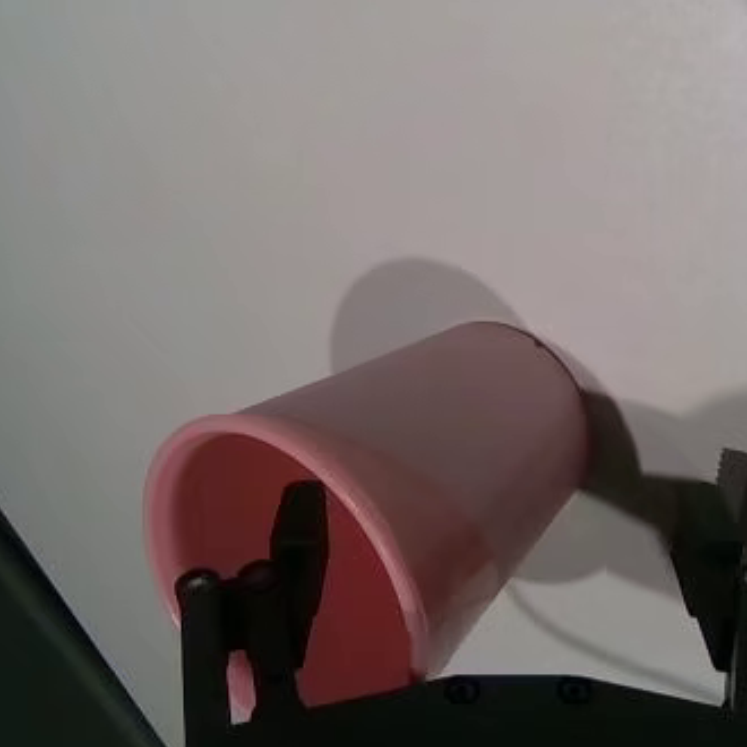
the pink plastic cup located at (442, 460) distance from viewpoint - 0.160 m
